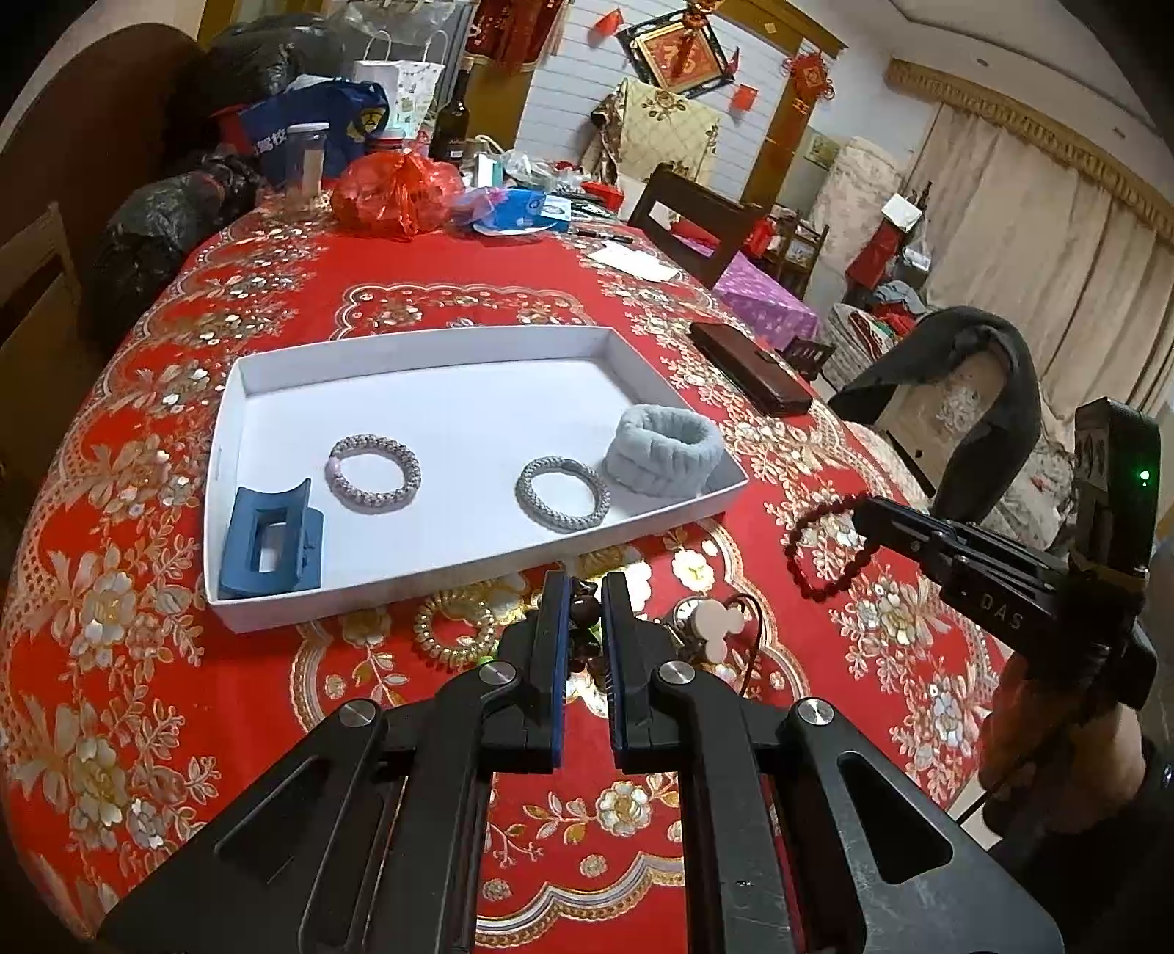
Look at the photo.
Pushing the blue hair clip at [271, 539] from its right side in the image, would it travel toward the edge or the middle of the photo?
The edge.
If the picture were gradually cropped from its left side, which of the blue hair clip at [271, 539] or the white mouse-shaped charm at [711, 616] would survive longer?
The white mouse-shaped charm.
